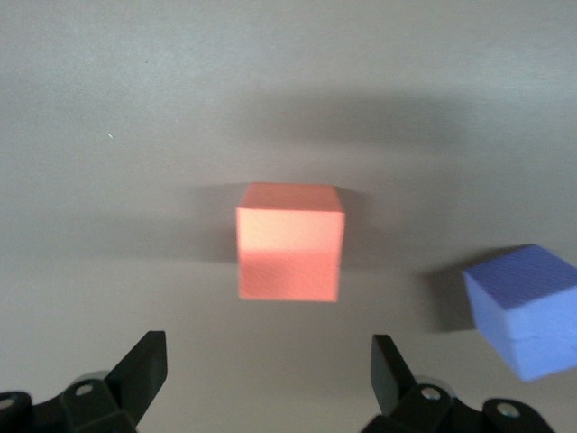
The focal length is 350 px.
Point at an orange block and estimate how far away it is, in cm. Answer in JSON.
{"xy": [289, 225], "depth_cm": 20.0}
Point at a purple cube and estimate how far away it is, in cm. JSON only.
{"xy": [521, 292], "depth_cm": 23.3}
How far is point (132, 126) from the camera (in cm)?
24.0
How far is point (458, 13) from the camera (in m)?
0.22
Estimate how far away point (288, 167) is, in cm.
25.0
